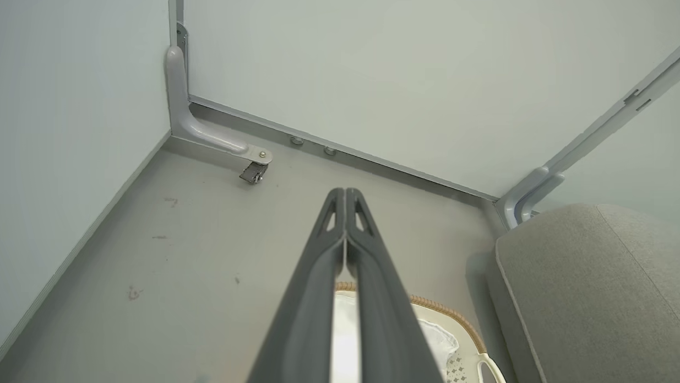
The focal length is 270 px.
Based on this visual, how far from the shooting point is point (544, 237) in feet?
1.686

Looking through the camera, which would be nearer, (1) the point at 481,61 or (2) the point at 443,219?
(1) the point at 481,61

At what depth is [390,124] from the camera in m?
0.651

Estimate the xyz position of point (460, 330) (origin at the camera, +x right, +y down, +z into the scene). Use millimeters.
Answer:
(189, 220, 424)

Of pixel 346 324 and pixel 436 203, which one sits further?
pixel 436 203

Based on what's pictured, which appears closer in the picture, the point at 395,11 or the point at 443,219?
the point at 395,11

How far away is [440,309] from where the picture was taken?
425 millimetres

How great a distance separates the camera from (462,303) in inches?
24.62

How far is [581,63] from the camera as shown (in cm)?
52.5

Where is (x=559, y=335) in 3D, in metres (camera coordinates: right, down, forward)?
(0.367, 0.242, 0.440)

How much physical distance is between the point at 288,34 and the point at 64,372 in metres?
0.624

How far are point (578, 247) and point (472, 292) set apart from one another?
0.869 ft

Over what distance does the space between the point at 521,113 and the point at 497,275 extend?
0.377 m

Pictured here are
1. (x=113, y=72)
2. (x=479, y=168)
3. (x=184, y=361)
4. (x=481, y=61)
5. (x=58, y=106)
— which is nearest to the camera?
(x=58, y=106)

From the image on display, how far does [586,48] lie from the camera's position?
1.650 ft

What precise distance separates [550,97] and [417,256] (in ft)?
1.554

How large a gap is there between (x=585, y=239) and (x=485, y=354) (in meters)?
0.270

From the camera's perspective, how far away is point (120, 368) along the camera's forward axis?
1.136ft

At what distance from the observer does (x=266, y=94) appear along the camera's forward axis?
601 mm

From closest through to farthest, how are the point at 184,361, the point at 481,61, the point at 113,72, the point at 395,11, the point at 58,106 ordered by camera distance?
1. the point at 58,106
2. the point at 113,72
3. the point at 184,361
4. the point at 395,11
5. the point at 481,61

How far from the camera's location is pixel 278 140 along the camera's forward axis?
74.2 cm

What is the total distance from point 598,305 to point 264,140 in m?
0.753

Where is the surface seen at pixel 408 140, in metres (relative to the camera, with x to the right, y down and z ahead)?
(0.176, -0.132, 0.685)
